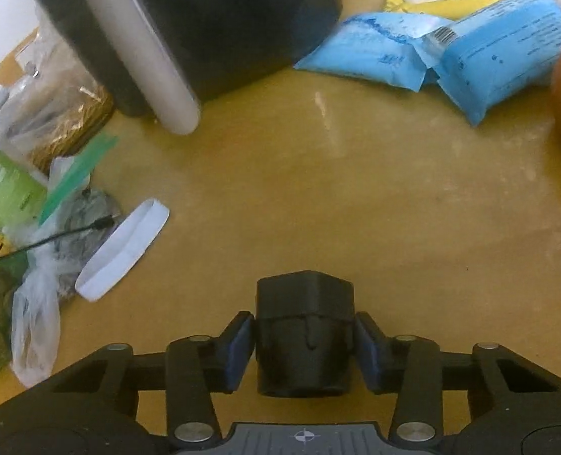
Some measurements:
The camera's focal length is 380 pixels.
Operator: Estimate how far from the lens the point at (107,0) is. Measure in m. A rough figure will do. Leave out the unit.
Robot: 0.19
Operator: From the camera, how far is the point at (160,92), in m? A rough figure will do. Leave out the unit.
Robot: 0.24
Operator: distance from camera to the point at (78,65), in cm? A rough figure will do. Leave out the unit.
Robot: 42
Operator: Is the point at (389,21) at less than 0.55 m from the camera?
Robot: Yes.
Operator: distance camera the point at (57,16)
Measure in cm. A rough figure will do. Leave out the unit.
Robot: 25
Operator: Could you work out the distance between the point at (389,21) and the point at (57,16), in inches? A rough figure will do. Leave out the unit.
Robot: 11
